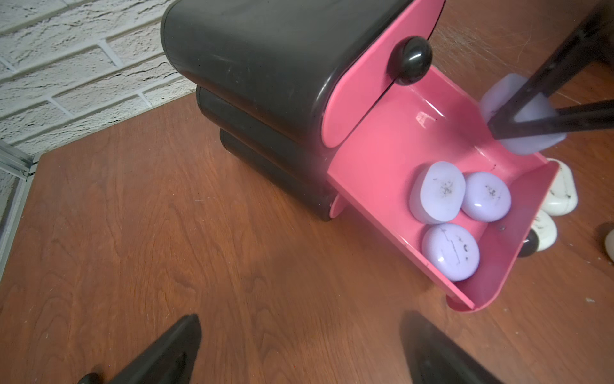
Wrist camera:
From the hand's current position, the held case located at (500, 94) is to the right.
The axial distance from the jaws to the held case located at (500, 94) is 140 mm.
